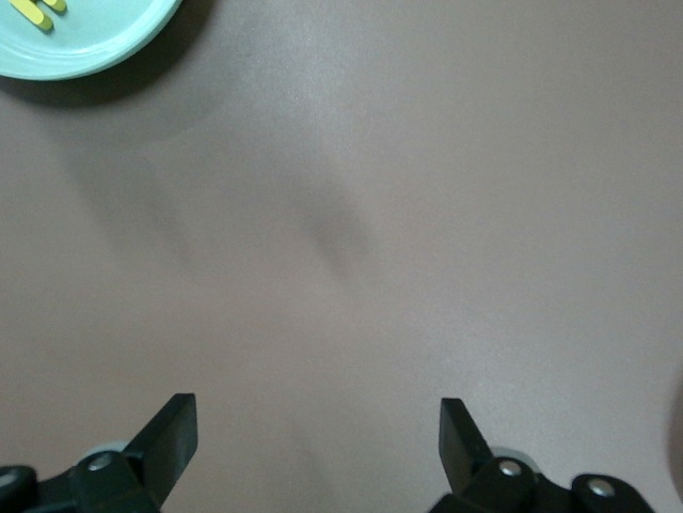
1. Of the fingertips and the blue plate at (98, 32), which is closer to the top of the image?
The blue plate at (98, 32) is closer to the top edge than the fingertips.
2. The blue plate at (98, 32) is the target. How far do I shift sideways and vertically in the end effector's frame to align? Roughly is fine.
Go 14 centimeters to the left and 20 centimeters up.
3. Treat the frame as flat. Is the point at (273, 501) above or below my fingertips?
In the frame, the point at (273, 501) is below the fingertips.
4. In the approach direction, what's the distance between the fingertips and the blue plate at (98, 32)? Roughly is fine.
11 centimeters from the fingertips.
